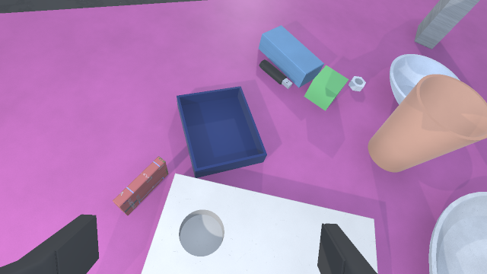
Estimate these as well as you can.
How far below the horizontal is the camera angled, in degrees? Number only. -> 59
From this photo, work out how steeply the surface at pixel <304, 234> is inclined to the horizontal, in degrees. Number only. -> 0
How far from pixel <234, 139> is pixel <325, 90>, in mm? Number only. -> 132
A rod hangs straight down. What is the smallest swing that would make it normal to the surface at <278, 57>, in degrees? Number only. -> 90
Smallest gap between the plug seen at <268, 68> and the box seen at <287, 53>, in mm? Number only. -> 8
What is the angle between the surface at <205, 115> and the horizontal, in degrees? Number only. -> 0
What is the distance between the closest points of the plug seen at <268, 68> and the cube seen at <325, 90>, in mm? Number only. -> 22
